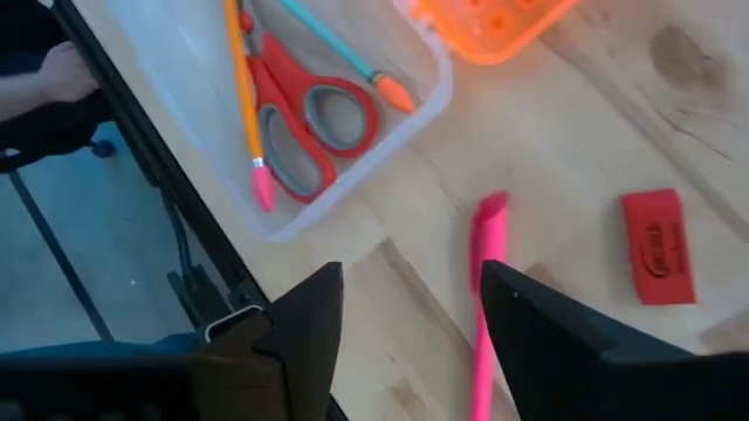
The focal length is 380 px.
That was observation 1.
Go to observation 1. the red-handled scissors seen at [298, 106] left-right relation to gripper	left
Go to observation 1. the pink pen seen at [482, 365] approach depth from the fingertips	6.3 cm
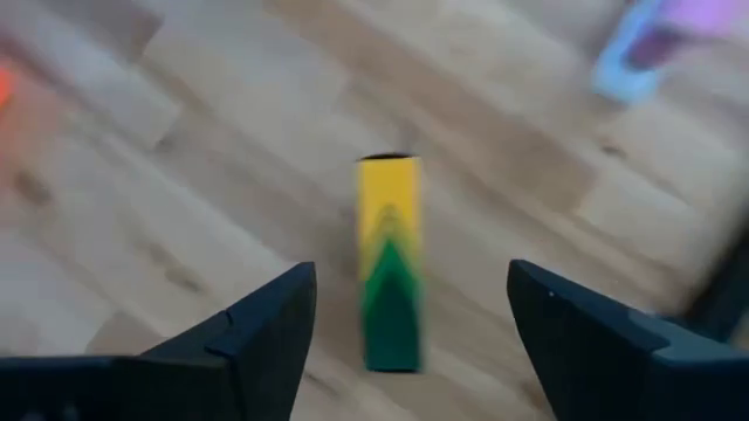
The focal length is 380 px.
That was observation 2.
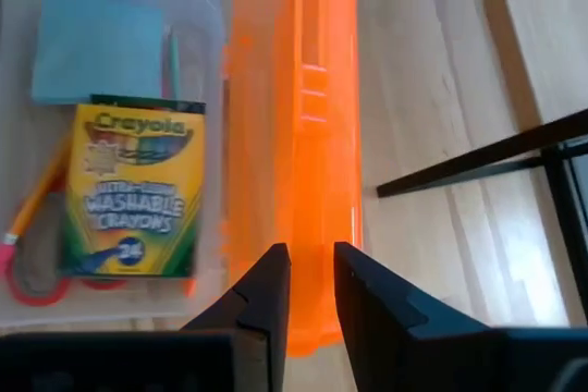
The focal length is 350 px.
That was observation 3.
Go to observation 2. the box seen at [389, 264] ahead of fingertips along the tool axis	6.2 cm
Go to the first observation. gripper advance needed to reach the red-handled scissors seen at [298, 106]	13.3 cm
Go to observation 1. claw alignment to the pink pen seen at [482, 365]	4.3 cm right and 9.1 cm down
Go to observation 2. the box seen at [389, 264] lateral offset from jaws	0.7 cm left
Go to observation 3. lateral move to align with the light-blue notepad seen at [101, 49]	11.6 cm left
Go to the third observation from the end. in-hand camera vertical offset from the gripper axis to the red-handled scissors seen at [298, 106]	3.6 cm up
